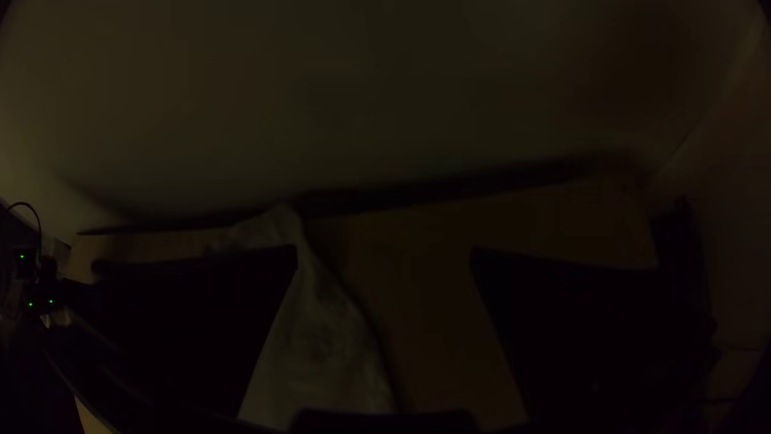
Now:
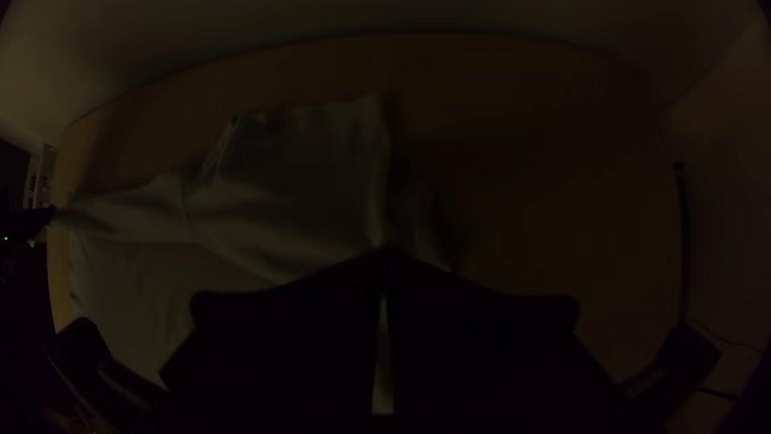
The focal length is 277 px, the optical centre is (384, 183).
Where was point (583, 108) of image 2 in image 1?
[561, 257]
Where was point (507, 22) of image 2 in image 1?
[484, 165]
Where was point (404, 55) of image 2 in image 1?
[377, 238]
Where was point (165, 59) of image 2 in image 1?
[160, 208]
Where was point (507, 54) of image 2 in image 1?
[481, 218]
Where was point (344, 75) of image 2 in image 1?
[323, 265]
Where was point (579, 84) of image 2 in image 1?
[558, 230]
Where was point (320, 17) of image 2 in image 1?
[294, 187]
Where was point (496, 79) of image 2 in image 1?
[469, 253]
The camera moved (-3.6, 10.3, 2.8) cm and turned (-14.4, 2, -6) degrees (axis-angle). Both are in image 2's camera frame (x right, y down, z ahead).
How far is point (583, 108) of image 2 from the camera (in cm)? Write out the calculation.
In image 1: (561, 257)
Lens distortion: too large to triangulate
Depth ≈ 20.7 cm
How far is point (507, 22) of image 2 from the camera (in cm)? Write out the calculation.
In image 1: (484, 165)
Lens distortion: too large to triangulate
Depth ≈ 25.5 cm
